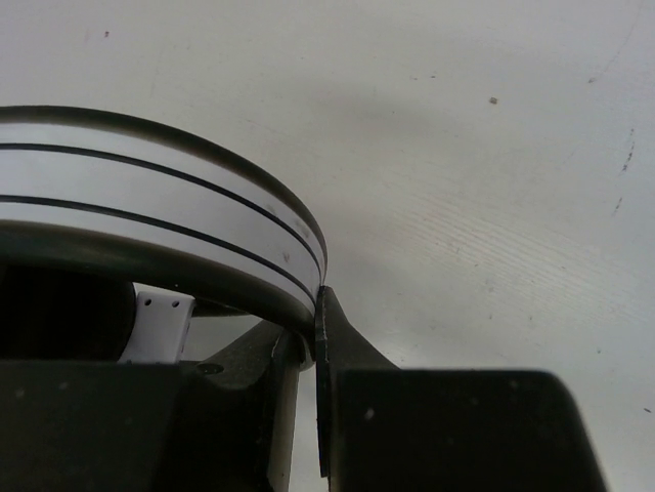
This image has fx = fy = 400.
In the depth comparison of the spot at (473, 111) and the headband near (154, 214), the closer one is the headband near (154, 214).
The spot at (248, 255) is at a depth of 9 cm.
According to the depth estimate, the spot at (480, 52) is 34 cm from the camera.
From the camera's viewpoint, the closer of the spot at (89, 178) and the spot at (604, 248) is the spot at (89, 178).
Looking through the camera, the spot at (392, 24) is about 36 cm away.
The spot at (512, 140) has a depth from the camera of 33 cm.
